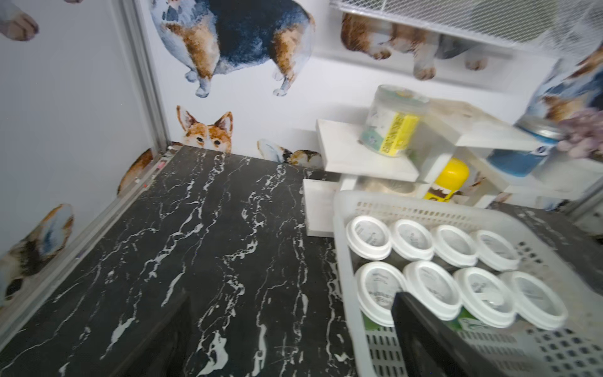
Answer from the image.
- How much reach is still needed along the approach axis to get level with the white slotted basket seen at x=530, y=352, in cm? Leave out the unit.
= 10.8
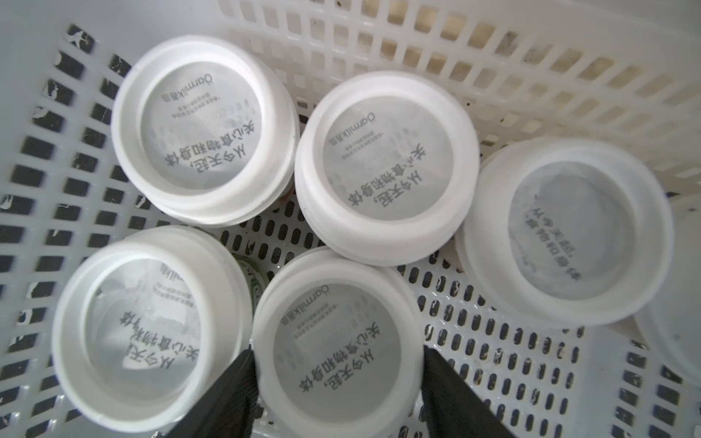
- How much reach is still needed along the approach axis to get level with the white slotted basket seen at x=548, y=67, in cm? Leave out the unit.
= 4.7
